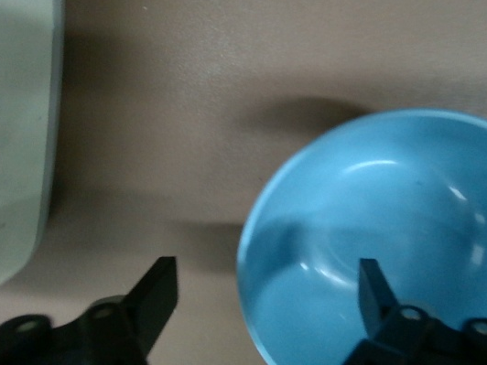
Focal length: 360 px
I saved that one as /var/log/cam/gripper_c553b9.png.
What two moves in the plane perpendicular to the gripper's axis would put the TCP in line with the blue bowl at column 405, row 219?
0.068 m right, 0.027 m up

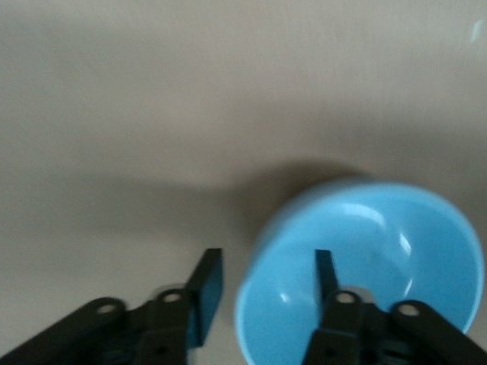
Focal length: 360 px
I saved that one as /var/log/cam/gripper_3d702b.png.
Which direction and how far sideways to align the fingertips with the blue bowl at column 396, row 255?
0.076 m right

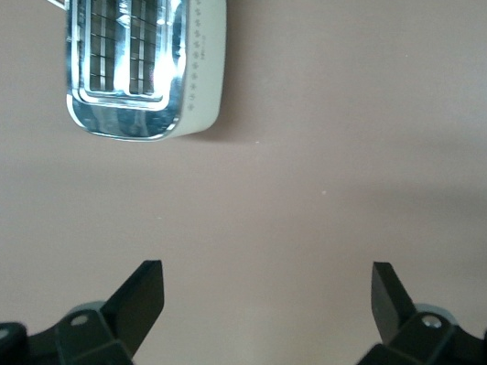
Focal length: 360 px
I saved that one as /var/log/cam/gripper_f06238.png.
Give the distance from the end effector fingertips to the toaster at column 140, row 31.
0.396 m

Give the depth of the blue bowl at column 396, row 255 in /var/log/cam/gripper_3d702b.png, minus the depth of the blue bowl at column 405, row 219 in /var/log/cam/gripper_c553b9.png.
0.042 m

